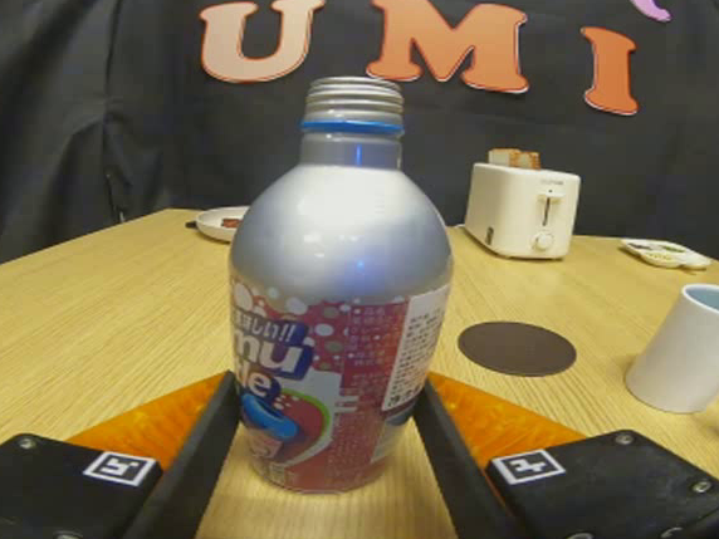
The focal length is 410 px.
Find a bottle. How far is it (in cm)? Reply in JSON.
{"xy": [340, 245], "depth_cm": 10.5}
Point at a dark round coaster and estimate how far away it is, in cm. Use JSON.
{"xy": [519, 348], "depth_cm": 26.4}
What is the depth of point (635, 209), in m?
0.672
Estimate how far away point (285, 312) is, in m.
0.109
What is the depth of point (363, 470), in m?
0.136
